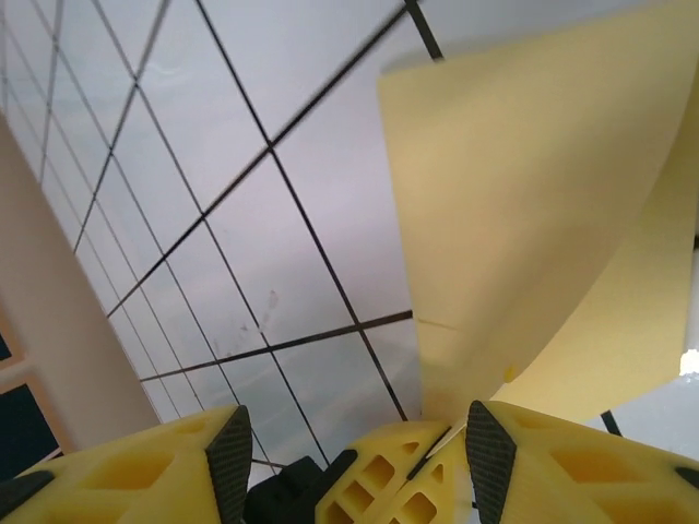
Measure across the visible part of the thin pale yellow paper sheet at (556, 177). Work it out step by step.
Physical size ≈ 12.0 cm
Edge pixels: (537, 37), (589, 410)
Apparent size = √((589 − 537)² + (410 − 37)²) = 377 px
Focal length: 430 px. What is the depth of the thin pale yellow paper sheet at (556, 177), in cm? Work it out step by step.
Depth = focal length × physical size ÷ apparent size = 430 × 12.0 ÷ 377 = 13.7 cm
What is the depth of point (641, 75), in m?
0.105
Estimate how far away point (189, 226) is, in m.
0.310
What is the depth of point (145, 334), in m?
0.498
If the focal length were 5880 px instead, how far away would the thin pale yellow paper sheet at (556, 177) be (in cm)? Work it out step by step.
Depth = focal length × physical size ÷ apparent size = 5880 × 12.0 ÷ 377 = 187.2 cm
